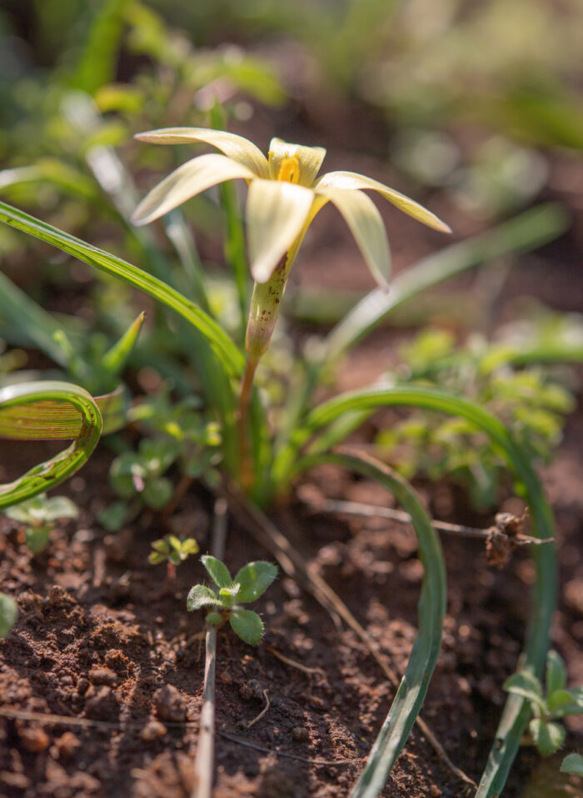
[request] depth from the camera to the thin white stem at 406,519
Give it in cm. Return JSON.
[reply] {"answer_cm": 15.6}
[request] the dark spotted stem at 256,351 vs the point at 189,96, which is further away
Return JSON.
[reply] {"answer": "point at 189,96"}
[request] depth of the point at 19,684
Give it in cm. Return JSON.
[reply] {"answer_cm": 12.2}
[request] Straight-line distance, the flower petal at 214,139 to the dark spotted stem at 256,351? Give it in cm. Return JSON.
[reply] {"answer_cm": 2.9}
